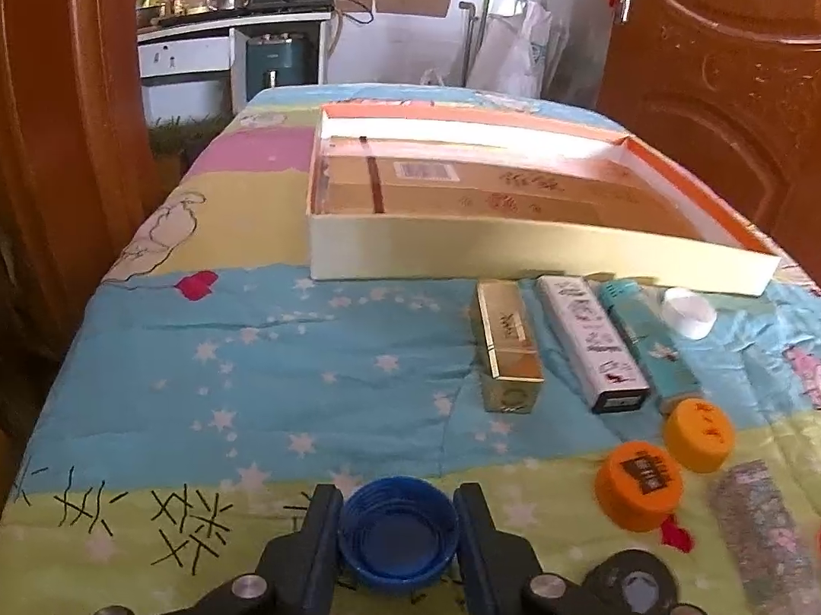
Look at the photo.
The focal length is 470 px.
Sorting the image centre and the black cap at pixel (634,588) by x descending, which comes first, the centre or the object?
=> The object
Of the teal tube at pixel (653,340) and the blue bottle cap at pixel (396,542), how many sit further left in the photo than the blue bottle cap at pixel (396,542): none or one?
=> None
Towing the white cap at pixel (691,312) and the black cap at pixel (634,588) away from the lens together, is the black cap at pixel (634,588) the trailing one?
=> Yes
Coming at the black cap at pixel (634,588) from the same side as the blue bottle cap at pixel (396,542): is that the right or left in the camera image?
=> Left
